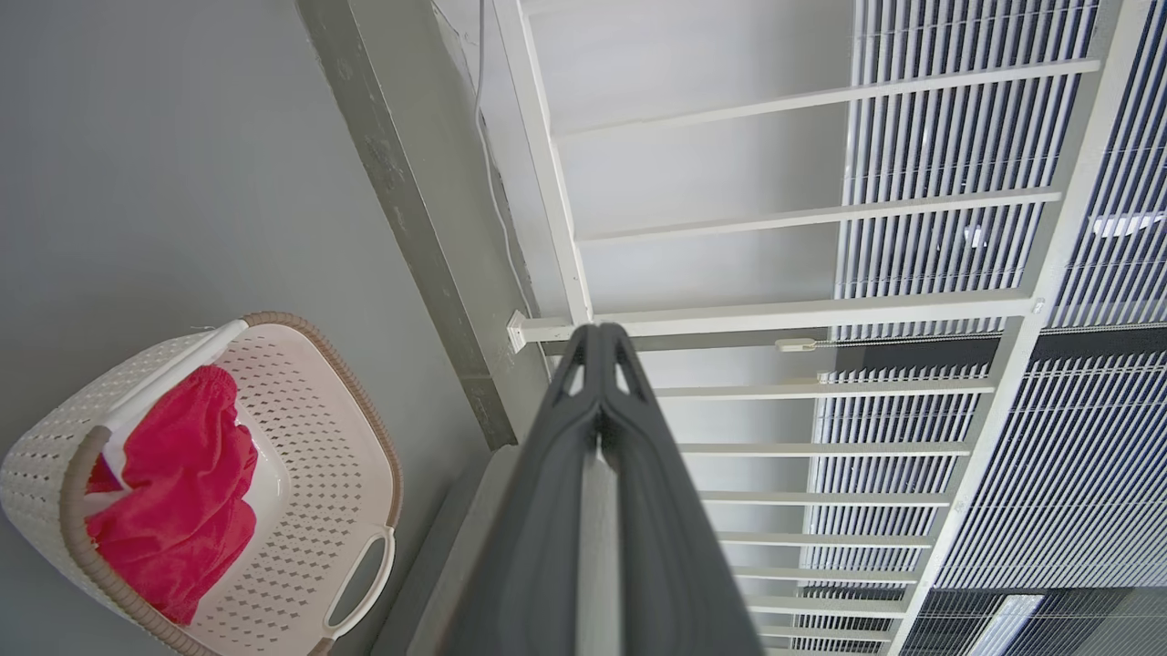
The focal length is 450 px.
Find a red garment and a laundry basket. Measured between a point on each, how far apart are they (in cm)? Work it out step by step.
Red garment: at (171, 531), depth ≈ 29.4 cm
Laundry basket: at (322, 497), depth ≈ 49.4 cm
Gap in the image plane ≈ 5.7 cm
Depth gap = 49.4 - 29.4 = 20.0 cm
Total distance = √(gap in the image plane² + depth gap²) = √(5.7² + 20.0²) = 20.8 cm
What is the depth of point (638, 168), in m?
0.979
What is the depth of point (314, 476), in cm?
50.1
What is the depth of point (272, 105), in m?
0.522
